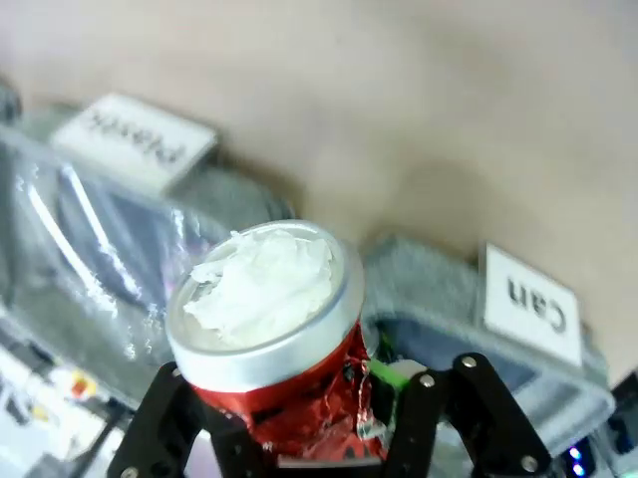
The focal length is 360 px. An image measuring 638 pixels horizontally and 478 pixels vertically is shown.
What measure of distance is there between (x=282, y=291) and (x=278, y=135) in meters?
0.184

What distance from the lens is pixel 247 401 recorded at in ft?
0.280

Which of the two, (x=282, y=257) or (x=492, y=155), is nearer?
(x=282, y=257)

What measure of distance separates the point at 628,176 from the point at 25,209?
56.3cm

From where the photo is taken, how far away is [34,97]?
0.264 m

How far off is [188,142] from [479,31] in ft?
0.697

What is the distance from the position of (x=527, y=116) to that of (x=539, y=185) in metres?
0.054

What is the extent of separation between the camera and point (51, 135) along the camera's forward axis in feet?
0.704

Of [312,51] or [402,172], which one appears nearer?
[312,51]

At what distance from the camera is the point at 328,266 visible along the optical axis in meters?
0.094

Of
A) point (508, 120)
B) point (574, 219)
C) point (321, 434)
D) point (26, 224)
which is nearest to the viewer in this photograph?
point (321, 434)

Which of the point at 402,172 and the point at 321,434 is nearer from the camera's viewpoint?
the point at 321,434

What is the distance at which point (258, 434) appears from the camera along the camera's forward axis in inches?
3.42

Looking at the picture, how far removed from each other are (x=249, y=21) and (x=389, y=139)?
127 mm

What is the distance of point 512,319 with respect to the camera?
0.729ft

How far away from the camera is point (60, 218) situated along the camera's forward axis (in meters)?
0.323

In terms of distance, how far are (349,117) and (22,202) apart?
339 millimetres

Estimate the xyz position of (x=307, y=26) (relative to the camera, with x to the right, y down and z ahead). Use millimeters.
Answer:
(-8, -143, 206)

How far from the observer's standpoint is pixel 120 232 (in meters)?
0.320

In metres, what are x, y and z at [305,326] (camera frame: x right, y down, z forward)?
(-0.003, 0.019, 0.084)

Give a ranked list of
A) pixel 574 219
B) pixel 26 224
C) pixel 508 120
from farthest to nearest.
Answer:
1. pixel 26 224
2. pixel 574 219
3. pixel 508 120

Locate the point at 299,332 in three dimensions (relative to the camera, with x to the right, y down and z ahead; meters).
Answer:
(-0.005, 0.020, 0.083)

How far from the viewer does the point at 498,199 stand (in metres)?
0.244
